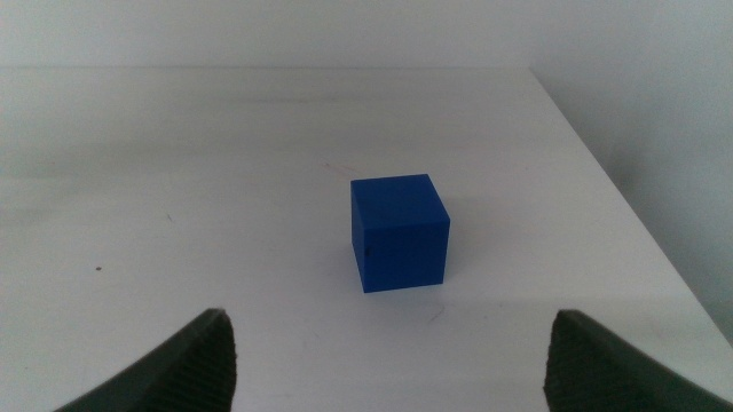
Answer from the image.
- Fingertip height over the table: 12.6 cm
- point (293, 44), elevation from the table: 3.0 cm
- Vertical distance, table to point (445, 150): 0.0 cm
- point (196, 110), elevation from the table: 0.0 cm
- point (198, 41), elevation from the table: 3.3 cm
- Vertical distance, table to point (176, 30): 4.6 cm
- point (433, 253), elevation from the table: 2.7 cm
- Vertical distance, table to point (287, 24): 5.3 cm
